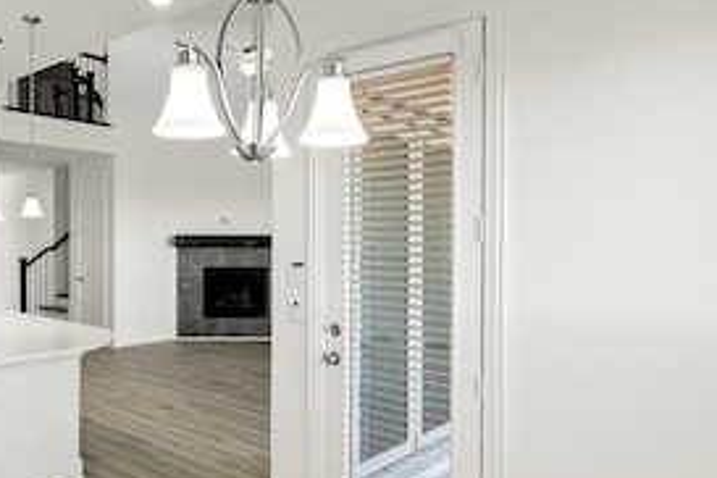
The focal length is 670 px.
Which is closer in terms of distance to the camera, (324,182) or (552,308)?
(552,308)

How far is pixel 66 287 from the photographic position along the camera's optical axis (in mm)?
9339

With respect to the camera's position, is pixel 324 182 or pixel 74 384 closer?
pixel 324 182

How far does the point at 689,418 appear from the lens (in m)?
2.35

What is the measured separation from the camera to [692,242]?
235 cm

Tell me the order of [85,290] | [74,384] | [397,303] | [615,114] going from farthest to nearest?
[85,290]
[74,384]
[397,303]
[615,114]

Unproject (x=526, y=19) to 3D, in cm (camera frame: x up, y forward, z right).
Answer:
(82, 267, 59)

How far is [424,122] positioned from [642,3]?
89 centimetres

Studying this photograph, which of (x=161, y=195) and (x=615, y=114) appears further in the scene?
(x=161, y=195)

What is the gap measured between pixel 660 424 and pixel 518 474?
55cm

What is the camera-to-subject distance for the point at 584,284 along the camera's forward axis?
255cm

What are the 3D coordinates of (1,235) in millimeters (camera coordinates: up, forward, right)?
(53, 9098, -5227)

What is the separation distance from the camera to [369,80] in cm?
310

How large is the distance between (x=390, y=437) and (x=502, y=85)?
158cm

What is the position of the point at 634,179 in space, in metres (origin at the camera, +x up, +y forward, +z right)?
(0.19, 2.45, 0.90)

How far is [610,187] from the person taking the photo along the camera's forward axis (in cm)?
249

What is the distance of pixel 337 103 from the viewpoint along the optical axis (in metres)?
1.70

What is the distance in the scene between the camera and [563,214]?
8.49 feet

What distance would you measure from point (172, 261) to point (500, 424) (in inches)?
286

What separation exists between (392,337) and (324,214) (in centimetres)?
66

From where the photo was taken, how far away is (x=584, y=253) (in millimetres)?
2547

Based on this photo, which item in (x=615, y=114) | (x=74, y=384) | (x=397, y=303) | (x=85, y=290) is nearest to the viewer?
(x=615, y=114)

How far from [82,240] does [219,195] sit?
2.04 metres
